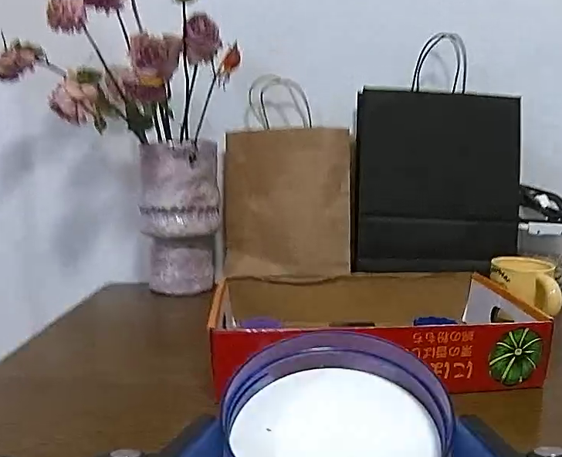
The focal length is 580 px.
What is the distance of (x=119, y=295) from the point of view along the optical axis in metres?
0.895

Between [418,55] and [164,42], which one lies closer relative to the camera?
[164,42]

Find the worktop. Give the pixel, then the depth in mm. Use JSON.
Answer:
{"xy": [96, 358], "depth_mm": 611}

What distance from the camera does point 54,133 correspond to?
3.223ft

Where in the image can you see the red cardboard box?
[381,338]

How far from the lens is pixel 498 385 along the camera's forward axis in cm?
50.4

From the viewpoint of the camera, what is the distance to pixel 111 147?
978mm

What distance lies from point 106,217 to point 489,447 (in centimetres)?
95.5

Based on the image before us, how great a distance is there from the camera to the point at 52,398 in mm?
503

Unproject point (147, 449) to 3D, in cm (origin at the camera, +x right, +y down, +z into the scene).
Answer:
(-10.6, 16.7, 41.3)

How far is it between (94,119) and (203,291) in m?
0.316

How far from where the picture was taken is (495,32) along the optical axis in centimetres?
90.6

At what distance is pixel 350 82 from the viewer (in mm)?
936

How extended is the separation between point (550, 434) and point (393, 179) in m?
0.497

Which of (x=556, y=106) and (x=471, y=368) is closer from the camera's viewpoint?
(x=471, y=368)

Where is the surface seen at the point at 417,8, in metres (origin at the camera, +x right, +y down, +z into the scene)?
(0.222, -0.378, 0.911)

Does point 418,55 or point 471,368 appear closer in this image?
point 471,368

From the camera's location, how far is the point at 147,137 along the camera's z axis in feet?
3.049

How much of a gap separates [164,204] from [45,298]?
0.355 metres
